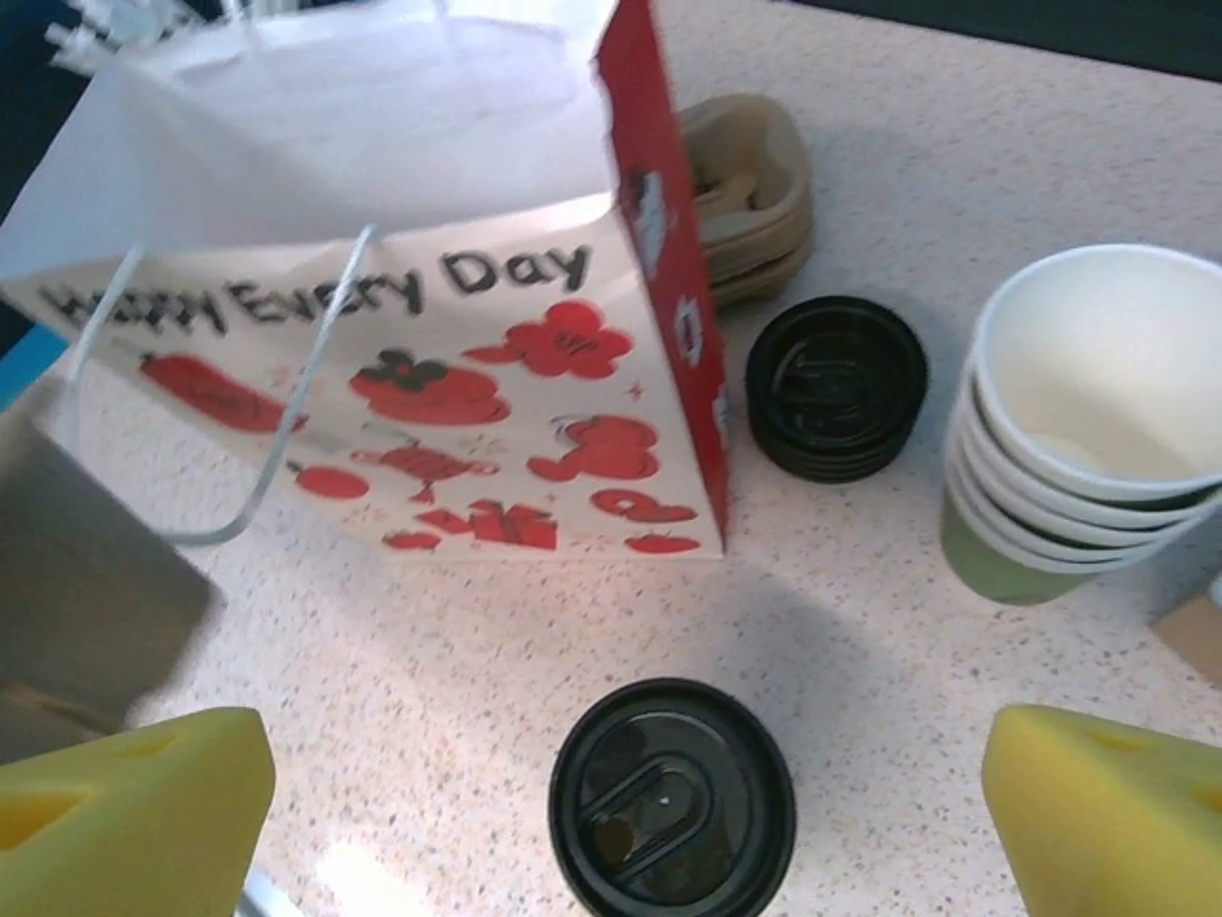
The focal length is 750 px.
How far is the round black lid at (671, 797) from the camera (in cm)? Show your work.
Physical size ~ 8.5 cm
Edge pixels: (550, 797), (793, 797)
Apparent size = 793 - 550 = 243 px
Distance from the camera = focal length * physical size / apparent size = 750 * 8.5 / 243 = 26.2 cm
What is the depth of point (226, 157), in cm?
29.0
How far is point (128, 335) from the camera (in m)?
0.253
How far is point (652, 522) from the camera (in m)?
0.373
